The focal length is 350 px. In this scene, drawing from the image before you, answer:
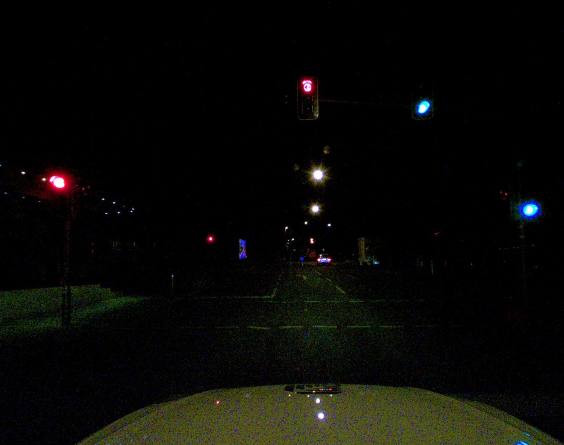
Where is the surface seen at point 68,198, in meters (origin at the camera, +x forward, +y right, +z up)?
(8.07, -4.57, 0.49)

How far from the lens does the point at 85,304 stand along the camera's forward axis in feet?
34.8

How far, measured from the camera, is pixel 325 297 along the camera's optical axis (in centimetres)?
1202

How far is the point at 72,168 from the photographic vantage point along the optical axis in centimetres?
986

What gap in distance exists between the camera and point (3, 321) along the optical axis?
802cm

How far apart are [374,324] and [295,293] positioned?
21.7 feet

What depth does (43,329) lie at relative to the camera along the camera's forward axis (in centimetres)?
746

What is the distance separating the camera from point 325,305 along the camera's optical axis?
33.7 feet

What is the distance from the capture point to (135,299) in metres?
11.8

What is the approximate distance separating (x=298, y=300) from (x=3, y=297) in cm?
742

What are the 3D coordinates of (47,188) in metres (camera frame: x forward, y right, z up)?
(9.22, -5.69, 0.78)

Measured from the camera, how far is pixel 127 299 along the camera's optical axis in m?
11.7

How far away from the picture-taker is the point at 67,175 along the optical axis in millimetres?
8488

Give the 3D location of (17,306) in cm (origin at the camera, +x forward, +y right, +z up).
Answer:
(843, -600, -193)

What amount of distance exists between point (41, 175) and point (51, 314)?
3458mm
